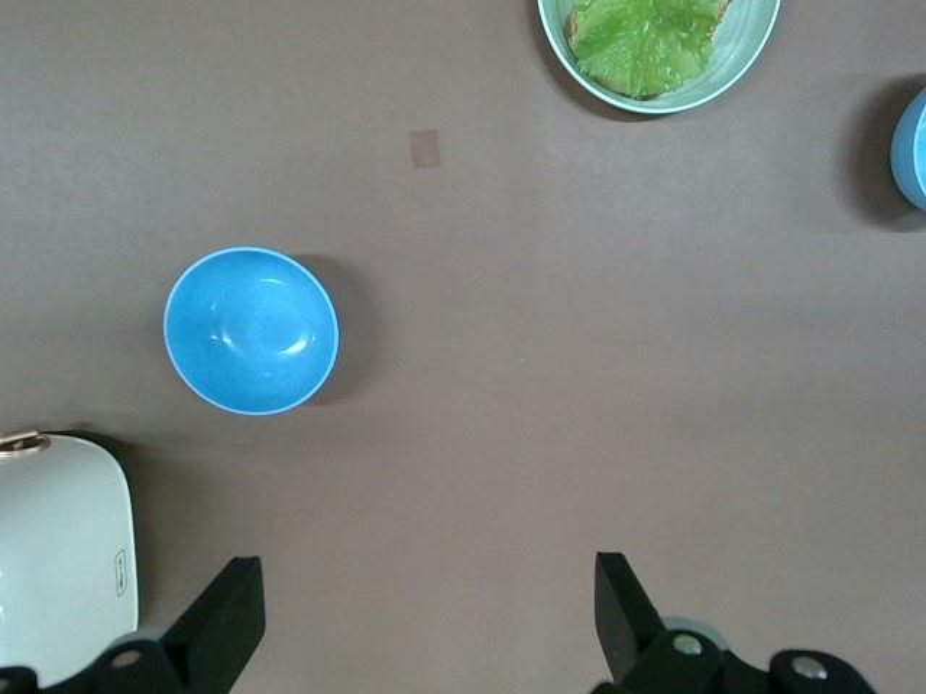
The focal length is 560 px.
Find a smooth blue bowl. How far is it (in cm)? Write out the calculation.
Pixel: (249, 317)
Edge pixels: (164, 331), (337, 331)
Size in the image = 337 - 164 = 173 px
True size ≈ 13.4 cm
Distance = focal length × true size / size in the image = 560 × 13.4 / 173 = 43.4 cm
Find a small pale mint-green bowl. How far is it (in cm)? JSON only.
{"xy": [741, 36], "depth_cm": 45.7}
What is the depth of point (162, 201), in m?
0.467
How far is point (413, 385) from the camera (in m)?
0.513
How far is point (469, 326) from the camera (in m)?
0.505
